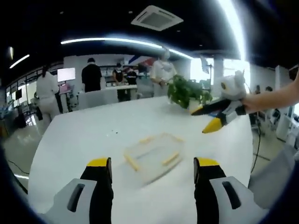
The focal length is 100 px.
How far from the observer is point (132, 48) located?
348.1 centimetres

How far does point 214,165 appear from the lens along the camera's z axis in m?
0.078

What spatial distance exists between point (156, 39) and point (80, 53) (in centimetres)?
301.5

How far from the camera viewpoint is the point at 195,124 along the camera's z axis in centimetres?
56.1

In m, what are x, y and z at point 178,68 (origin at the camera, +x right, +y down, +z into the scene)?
(1.335, -2.287, 4.616)

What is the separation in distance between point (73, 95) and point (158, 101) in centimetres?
310.8

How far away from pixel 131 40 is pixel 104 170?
12.213 ft

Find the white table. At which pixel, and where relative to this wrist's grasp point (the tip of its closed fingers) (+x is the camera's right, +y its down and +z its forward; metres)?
(93, 131), offset (-0.316, 0.051, 0.342)

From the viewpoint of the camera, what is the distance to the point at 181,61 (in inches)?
174.69

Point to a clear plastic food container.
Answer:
[154, 156]

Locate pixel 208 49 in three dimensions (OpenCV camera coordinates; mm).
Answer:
(2527, -2834, 3239)

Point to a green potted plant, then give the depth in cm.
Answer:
[187, 91], 65.8 cm

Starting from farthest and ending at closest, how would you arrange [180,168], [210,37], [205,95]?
[210,37] → [205,95] → [180,168]

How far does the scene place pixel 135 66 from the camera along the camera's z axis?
12.349ft

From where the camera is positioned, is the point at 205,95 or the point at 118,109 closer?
the point at 205,95

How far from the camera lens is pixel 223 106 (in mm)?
254

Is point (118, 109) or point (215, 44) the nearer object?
point (118, 109)

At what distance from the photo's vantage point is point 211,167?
0.076m

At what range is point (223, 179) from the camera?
5.1 centimetres

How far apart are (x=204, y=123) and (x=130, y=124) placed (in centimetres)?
46.5
